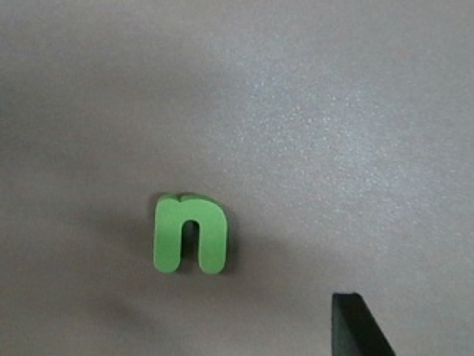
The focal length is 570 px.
<question>how far to the green n-shaped letter from the fingertips
Use centimeters. Return JSON.</question>
<answer>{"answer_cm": 3.1}</answer>
